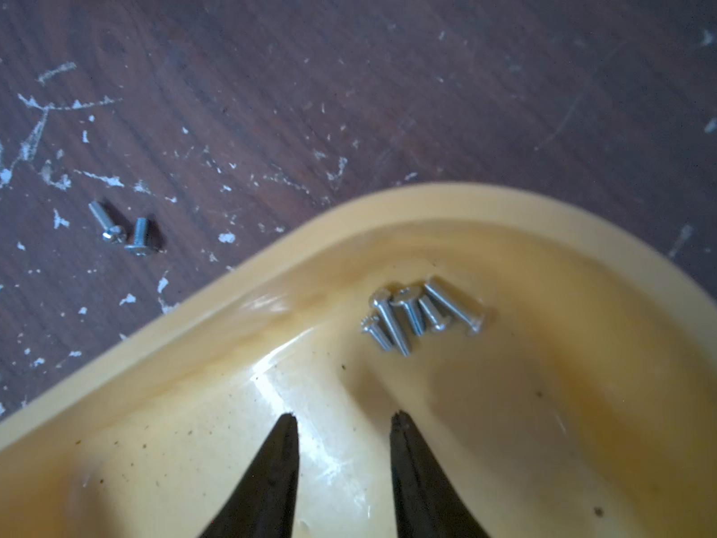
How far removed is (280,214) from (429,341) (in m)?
0.075

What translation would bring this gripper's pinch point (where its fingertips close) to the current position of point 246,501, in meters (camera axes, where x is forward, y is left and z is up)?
(-0.033, 0.018, 0.004)

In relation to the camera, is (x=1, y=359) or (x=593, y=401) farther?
(x=1, y=359)

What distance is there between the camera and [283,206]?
123 mm

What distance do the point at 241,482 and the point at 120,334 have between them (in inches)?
4.43

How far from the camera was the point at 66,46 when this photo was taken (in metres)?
0.139

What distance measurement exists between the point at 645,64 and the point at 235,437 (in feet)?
0.649

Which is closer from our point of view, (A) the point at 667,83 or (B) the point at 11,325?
(A) the point at 667,83

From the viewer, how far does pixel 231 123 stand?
4.96 inches

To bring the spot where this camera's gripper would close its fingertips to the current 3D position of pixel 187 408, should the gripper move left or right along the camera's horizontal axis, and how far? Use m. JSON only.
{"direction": "left", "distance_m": 0.071}

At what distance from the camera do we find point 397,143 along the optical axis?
116 mm

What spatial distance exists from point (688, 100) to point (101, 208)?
0.227 m

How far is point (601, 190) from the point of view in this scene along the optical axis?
0.350 ft

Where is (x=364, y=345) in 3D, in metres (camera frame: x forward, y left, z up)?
(0.119, -0.002, -0.028)

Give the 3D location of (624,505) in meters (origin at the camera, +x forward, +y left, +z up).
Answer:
(0.107, -0.088, -0.073)

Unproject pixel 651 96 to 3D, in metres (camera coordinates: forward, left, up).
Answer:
(0.104, -0.095, 0.052)

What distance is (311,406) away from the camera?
0.403 ft

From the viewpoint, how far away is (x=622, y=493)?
4.23 inches

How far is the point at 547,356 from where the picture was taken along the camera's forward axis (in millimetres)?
110

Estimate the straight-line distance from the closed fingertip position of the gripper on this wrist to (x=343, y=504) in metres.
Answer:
0.046

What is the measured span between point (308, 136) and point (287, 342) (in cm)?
7.9

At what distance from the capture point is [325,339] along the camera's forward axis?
122mm

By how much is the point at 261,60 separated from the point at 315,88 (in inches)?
1.08

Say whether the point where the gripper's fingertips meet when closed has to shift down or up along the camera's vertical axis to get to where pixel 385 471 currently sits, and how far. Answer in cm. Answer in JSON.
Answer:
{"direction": "down", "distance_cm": 2.4}
